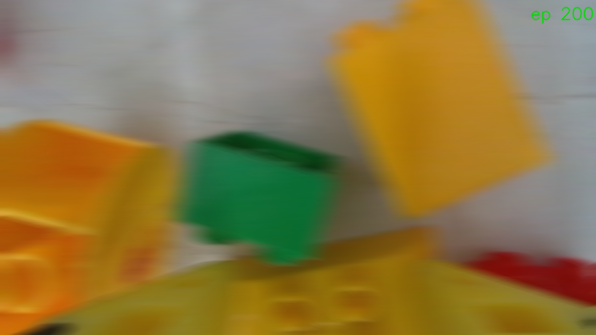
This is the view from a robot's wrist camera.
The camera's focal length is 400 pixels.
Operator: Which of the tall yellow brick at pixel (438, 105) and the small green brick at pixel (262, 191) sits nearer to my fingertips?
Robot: small green brick
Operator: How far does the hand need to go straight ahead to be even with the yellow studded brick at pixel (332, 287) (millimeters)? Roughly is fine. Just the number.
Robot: 5
